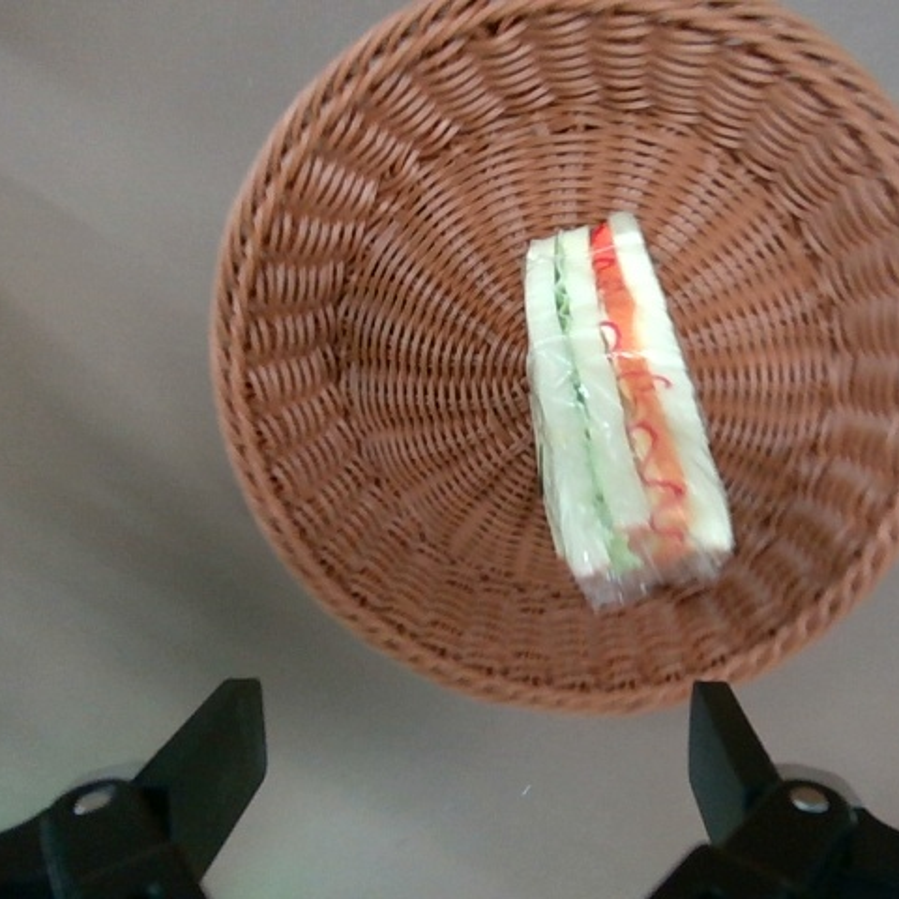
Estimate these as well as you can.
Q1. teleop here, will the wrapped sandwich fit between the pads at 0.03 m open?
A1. no

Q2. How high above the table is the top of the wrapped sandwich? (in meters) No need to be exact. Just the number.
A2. 0.12

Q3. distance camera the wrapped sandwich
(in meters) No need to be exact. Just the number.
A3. 0.23

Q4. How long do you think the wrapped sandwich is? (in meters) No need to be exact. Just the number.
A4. 0.13

